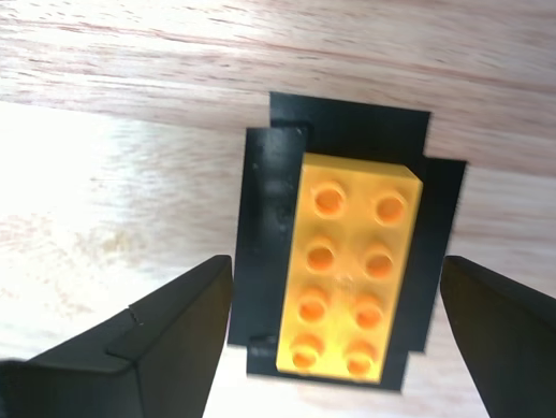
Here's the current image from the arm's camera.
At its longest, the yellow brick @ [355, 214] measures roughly 66mm.
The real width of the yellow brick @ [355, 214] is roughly 32mm.
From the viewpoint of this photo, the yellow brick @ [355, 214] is 117mm away.
